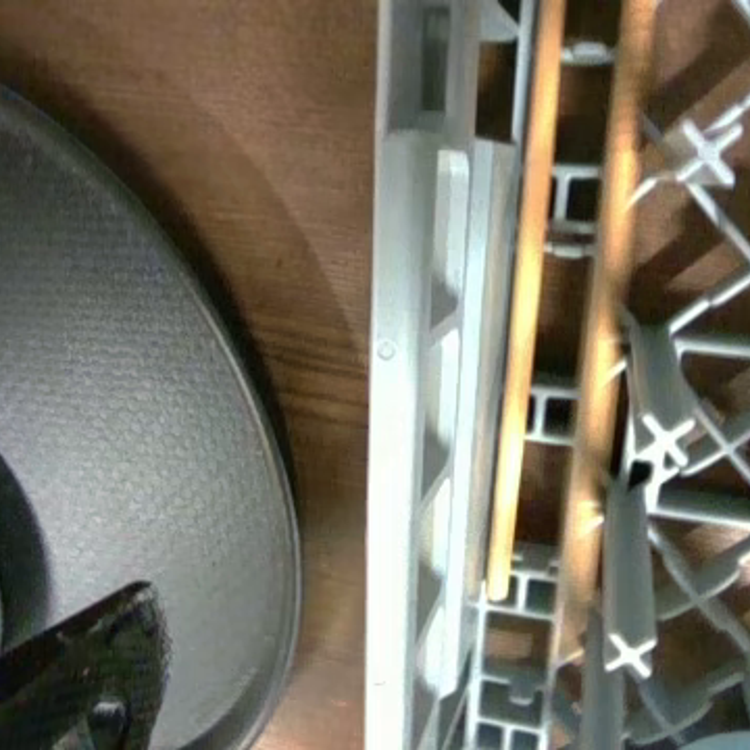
Taken left-right from the claw, the grey round plate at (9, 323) is located 18.4 cm left.
For the fingertips to be even with the grey round plate, the arm must advance 18.3 cm.
